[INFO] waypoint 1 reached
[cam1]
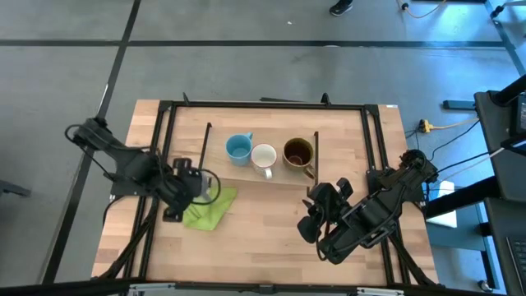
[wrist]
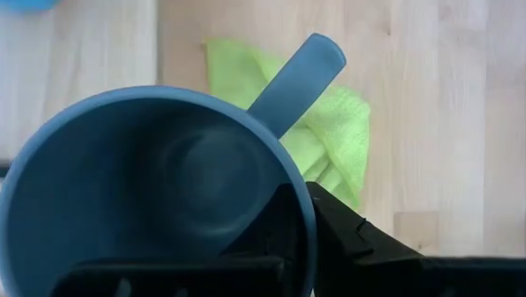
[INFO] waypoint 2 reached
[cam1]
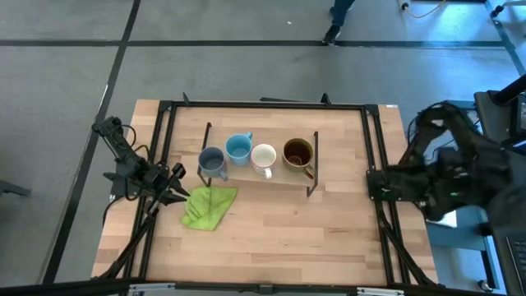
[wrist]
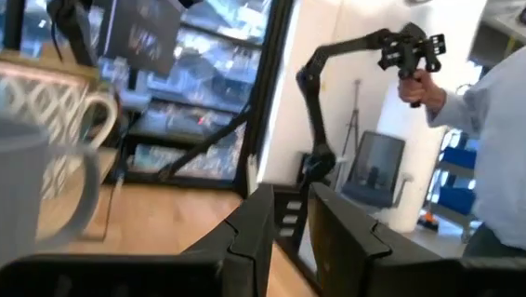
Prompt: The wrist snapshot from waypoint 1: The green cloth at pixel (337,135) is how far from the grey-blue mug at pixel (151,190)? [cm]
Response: 19.5

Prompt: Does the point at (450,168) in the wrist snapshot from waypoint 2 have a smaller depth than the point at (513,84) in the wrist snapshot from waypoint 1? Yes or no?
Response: no

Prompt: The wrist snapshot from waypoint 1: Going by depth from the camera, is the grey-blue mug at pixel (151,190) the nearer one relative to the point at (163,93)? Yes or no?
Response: no

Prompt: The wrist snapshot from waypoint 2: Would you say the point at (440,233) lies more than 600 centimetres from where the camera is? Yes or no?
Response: no

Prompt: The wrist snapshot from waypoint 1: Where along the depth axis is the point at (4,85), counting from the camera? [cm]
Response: 19.3

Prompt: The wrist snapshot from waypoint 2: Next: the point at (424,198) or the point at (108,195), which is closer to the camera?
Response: point at (108,195)

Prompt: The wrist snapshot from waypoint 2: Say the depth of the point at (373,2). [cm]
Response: 276.6

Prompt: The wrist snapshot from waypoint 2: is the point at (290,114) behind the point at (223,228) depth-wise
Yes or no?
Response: yes

